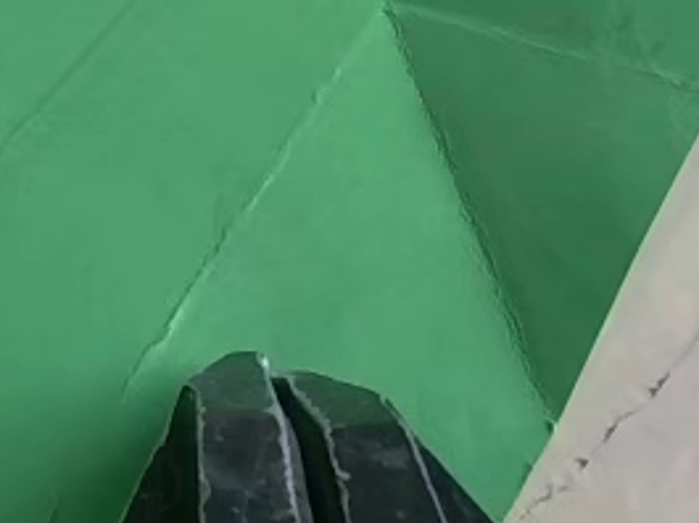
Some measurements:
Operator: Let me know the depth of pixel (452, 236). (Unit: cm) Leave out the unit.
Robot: 11.9
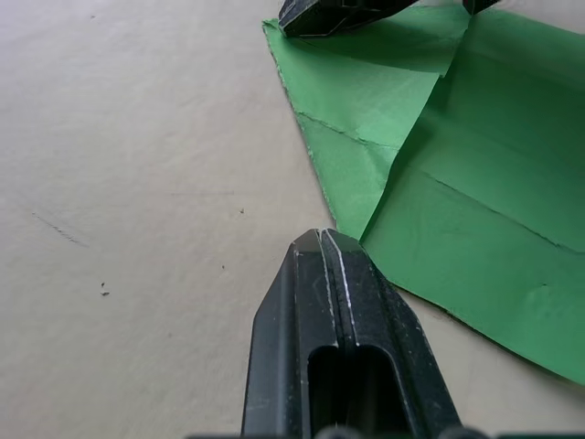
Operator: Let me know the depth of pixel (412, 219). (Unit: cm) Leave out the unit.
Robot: 10.7
